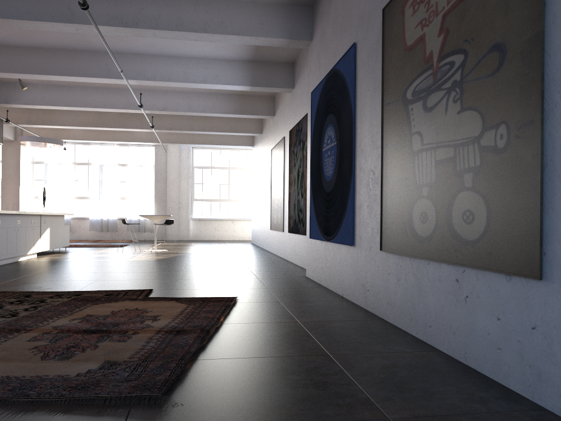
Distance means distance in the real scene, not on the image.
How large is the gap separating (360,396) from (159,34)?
258 inches

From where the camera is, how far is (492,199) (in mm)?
2854

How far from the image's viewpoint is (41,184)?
21.0 metres

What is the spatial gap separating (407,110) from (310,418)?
2.60 m

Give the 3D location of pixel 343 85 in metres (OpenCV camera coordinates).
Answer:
(0.70, -1.40, 6.03)

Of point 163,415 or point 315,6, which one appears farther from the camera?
point 315,6

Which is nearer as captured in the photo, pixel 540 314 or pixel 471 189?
pixel 540 314

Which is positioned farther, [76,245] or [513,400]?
[76,245]

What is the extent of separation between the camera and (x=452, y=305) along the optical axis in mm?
3319

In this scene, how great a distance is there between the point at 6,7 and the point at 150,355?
6107 millimetres

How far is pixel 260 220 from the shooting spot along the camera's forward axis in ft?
54.7

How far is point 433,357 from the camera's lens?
3.29 metres

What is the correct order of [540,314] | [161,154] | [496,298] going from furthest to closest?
[161,154], [496,298], [540,314]

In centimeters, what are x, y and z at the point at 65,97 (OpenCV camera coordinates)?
(-508, -266, 1296)

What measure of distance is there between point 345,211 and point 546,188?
3469 mm

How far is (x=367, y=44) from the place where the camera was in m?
5.20

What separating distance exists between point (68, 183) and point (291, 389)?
2020 cm

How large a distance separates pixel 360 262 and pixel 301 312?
0.83 meters

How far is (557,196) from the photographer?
2340 millimetres

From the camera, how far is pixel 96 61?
33.6ft

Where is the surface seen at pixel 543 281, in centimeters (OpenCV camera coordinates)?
(121, 33, 243)

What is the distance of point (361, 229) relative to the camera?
529 centimetres

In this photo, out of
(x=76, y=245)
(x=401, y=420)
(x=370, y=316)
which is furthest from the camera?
(x=76, y=245)
